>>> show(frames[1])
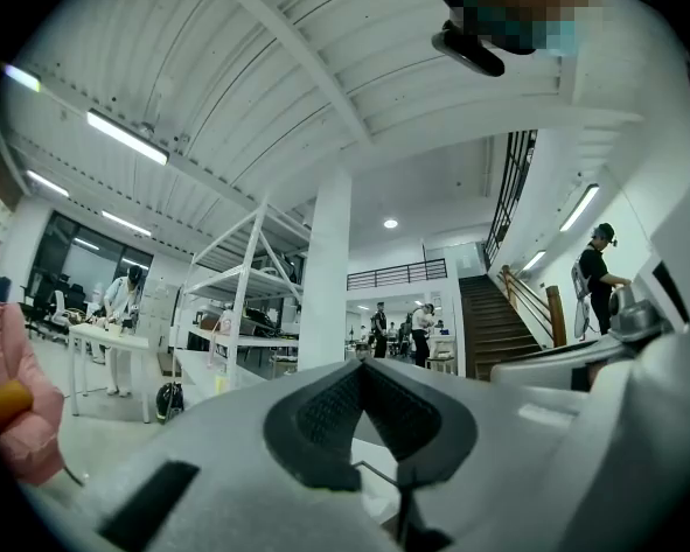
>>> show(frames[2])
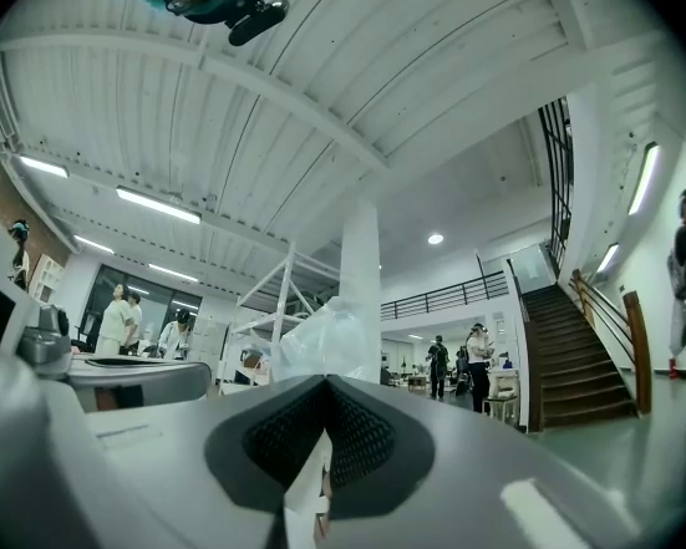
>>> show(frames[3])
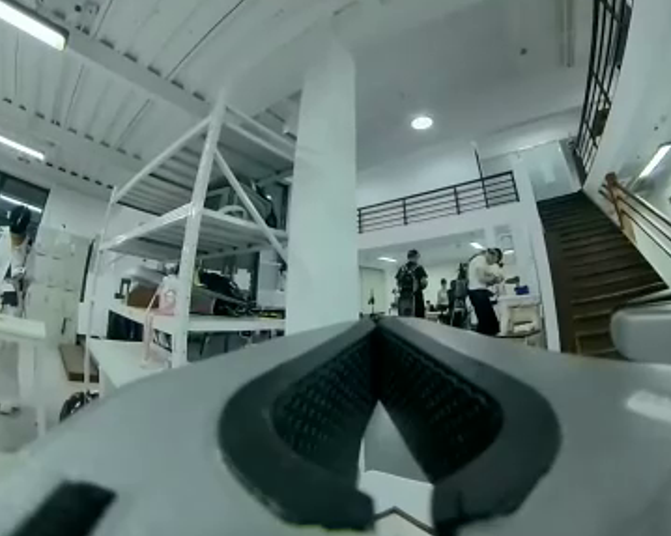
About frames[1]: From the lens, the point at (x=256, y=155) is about 1.7 m away.
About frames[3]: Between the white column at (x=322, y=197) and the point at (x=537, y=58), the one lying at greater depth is the point at (x=537, y=58).
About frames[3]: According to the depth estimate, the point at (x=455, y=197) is 6.2 m from the camera.
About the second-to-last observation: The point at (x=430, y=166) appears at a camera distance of 1.3 m.
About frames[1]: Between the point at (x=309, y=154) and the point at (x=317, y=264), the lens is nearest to the point at (x=317, y=264).
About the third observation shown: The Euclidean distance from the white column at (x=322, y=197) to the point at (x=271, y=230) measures 0.3 m.
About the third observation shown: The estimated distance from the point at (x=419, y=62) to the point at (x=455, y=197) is 3.3 m.
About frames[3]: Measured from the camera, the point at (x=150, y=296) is 1.4 m away.
